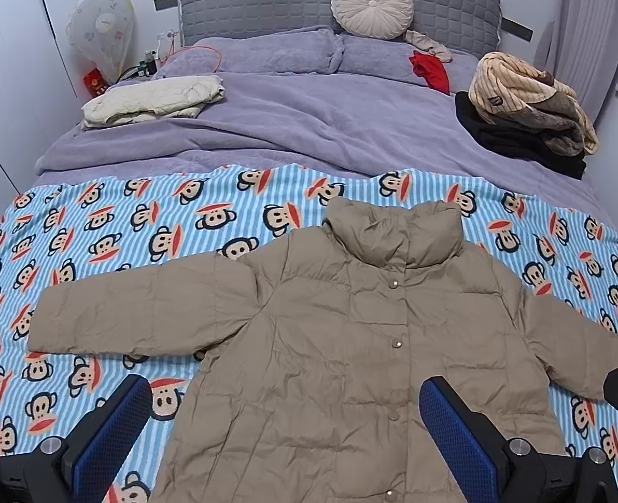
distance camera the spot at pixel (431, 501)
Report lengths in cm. 26.9 centimetres, roughly.
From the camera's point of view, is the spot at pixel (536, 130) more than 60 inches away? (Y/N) N
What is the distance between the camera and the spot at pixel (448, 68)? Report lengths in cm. 114.1 centimetres, roughly.
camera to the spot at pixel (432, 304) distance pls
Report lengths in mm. I'd say 462 millimetres.
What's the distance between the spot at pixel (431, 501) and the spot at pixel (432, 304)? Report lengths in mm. About 284 millimetres apart.
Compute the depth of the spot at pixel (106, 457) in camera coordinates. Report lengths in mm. Looks like 65 millimetres.
